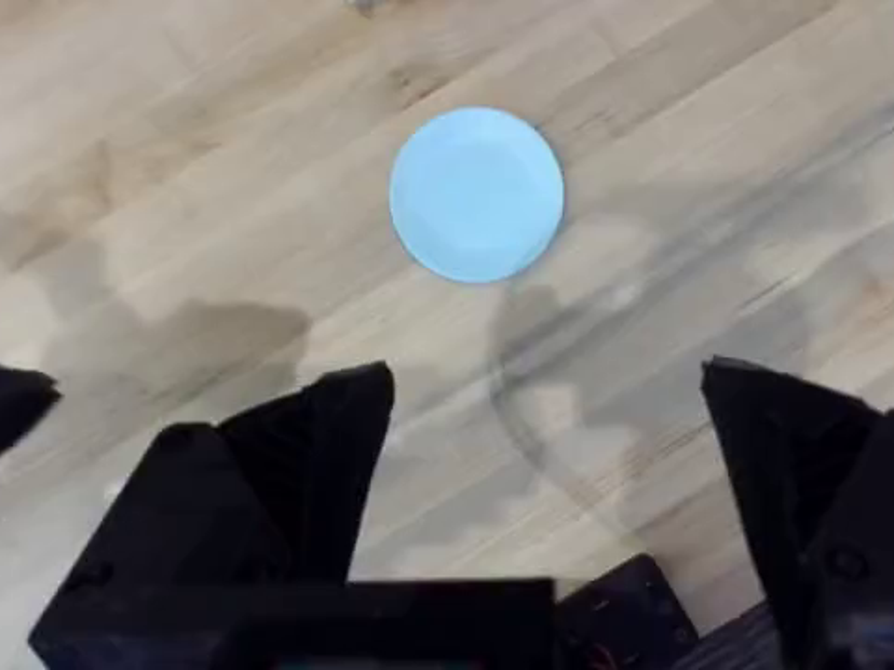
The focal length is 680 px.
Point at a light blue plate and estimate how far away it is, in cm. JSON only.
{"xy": [479, 177], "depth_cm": 45.0}
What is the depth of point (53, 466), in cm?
45.9
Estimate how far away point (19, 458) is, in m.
0.460
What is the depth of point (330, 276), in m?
0.457
